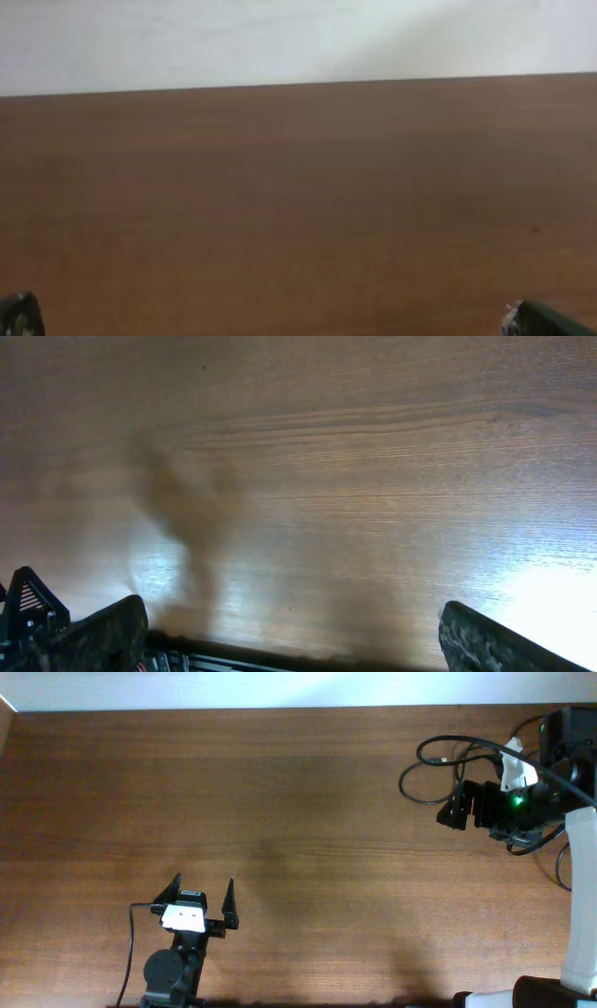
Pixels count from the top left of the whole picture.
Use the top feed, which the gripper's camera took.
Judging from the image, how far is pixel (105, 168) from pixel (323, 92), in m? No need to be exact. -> 0.28 m.
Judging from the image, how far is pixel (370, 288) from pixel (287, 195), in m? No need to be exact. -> 0.12 m.
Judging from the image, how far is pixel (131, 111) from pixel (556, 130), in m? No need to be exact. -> 0.47 m.
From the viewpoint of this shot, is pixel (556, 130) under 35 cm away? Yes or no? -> No.
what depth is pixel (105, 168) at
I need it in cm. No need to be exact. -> 45 cm.
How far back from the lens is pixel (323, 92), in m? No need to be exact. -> 0.61 m.
